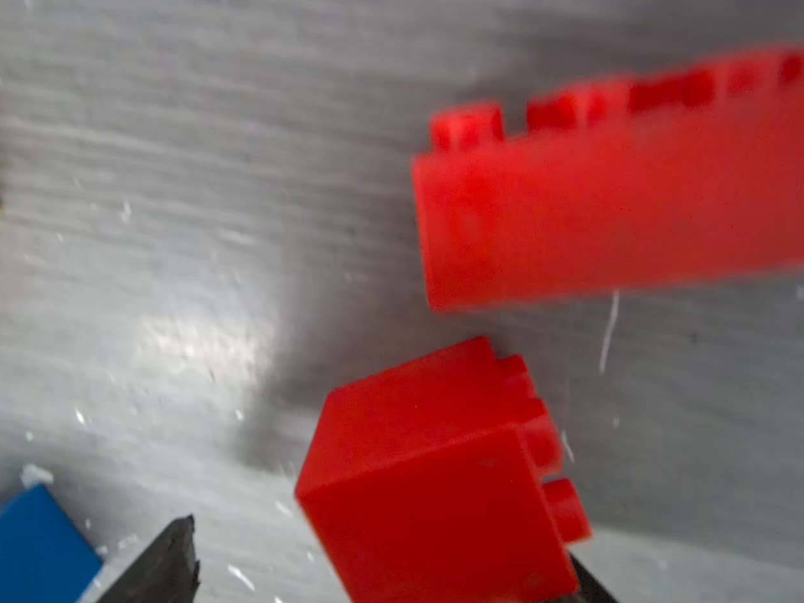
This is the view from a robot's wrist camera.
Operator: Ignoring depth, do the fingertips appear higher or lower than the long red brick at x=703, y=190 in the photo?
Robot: lower
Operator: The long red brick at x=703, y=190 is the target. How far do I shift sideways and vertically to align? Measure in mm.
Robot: right: 40 / up: 75
